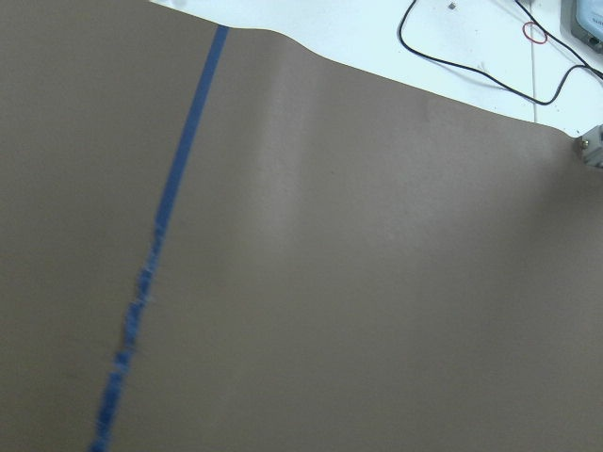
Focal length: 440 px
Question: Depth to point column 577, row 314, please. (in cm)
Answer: 37.3 cm

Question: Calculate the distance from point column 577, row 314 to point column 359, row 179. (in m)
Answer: 0.219 m

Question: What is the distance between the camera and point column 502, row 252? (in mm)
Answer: 378 mm

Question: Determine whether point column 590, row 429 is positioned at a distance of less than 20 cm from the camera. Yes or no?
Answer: No

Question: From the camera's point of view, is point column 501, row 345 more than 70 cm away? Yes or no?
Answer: No

